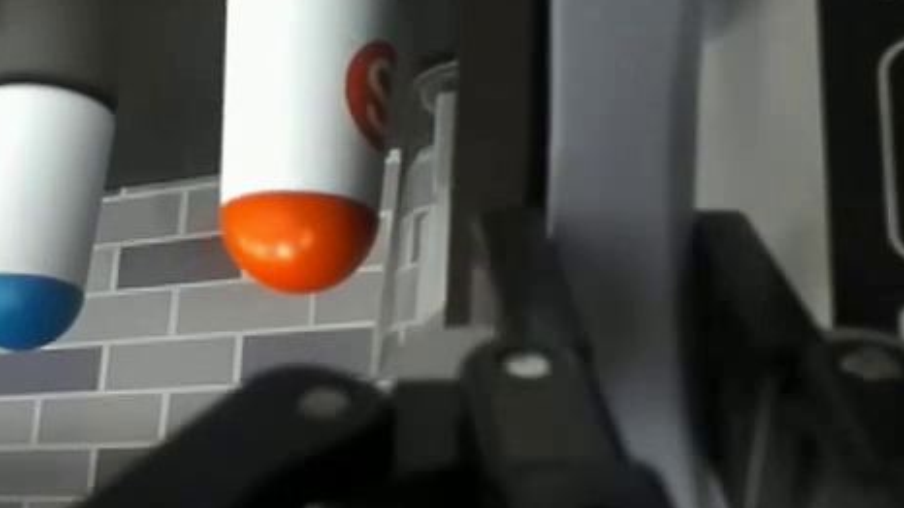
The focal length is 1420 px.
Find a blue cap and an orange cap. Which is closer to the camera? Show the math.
Blue cap: pixel (18, 307), depth ≈ 32.1 cm
Orange cap: pixel (293, 233), depth ≈ 25.0 cm
Comparison: 25.0 < 32.1
Closer: orange cap
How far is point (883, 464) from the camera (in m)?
0.108
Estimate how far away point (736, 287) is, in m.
0.149
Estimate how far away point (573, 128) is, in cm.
17.0
